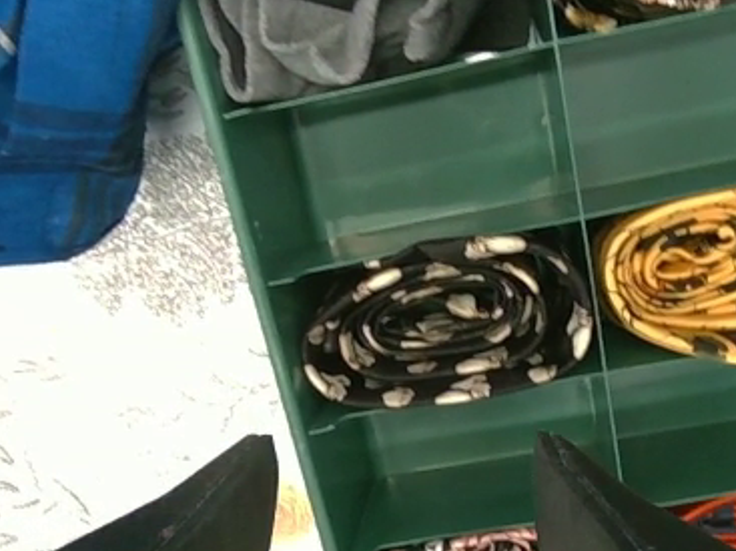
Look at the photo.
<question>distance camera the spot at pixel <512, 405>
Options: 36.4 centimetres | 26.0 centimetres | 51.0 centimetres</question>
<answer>36.4 centimetres</answer>
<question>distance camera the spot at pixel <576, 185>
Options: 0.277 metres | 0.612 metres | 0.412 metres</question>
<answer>0.277 metres</answer>
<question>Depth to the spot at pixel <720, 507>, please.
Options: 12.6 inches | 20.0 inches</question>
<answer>12.6 inches</answer>
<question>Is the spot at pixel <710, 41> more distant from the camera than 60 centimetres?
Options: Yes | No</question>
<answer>No</answer>
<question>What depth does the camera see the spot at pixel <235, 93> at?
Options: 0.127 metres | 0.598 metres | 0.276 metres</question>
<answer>0.276 metres</answer>
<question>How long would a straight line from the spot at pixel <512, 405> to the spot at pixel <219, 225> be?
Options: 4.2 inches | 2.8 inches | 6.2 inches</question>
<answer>6.2 inches</answer>
